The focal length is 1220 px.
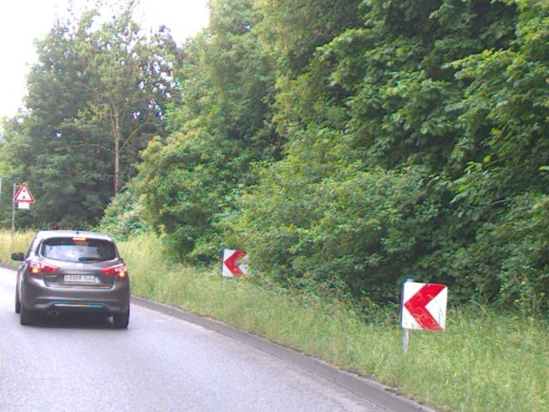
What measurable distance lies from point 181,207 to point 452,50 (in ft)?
51.8

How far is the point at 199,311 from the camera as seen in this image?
74.6ft

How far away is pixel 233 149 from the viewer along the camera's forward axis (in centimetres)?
3337

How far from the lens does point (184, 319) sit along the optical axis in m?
23.0

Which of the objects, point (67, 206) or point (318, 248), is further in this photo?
point (67, 206)

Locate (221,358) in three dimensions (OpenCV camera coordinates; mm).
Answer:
(-694, 1909, 15937)

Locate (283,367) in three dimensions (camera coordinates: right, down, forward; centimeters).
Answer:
(11, 190, 1486)

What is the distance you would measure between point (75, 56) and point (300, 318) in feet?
166

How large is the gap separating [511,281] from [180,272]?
16.1 metres

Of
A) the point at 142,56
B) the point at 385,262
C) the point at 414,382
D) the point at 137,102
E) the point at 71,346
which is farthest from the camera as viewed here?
the point at 137,102

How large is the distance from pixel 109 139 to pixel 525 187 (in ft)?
175

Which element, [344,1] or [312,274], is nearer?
[312,274]

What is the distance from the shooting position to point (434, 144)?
1886 cm

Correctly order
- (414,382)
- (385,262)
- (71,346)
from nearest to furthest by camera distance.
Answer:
(414,382) < (71,346) < (385,262)

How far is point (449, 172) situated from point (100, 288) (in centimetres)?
579

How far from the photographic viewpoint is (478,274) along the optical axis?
17504mm

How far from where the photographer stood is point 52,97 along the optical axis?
224 ft

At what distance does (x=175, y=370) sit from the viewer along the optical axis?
14.1 meters

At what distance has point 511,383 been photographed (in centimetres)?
974

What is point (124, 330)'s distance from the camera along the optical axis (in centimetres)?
1972

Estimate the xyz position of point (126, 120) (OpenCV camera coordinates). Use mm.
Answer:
(-8639, -4766, 71319)

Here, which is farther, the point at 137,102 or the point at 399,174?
the point at 137,102

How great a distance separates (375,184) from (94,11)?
48.8m
